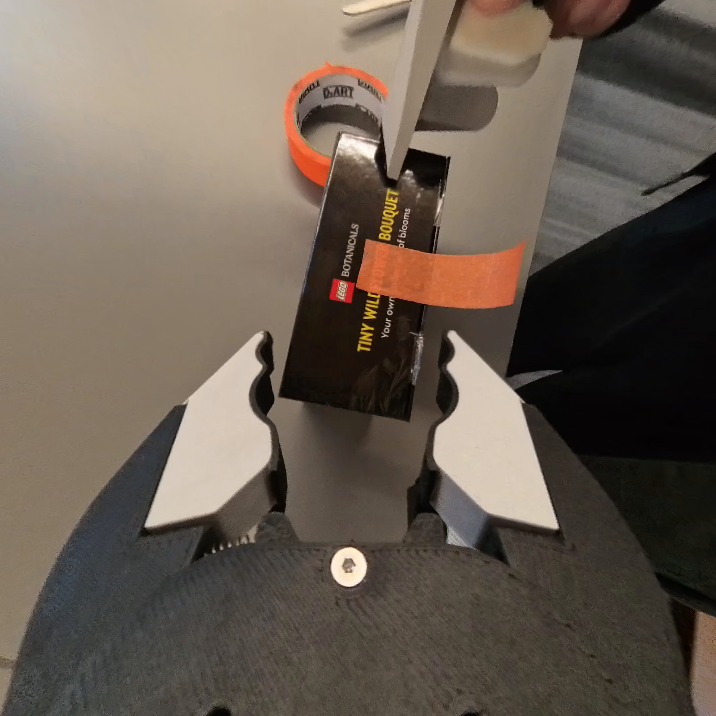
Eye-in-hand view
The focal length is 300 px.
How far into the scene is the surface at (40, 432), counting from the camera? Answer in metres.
0.22 metres

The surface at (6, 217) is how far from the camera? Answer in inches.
10 inches

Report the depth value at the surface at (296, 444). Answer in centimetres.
23 centimetres

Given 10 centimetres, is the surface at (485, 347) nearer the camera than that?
No

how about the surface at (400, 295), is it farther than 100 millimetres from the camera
Yes

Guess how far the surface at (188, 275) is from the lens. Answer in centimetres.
25 centimetres

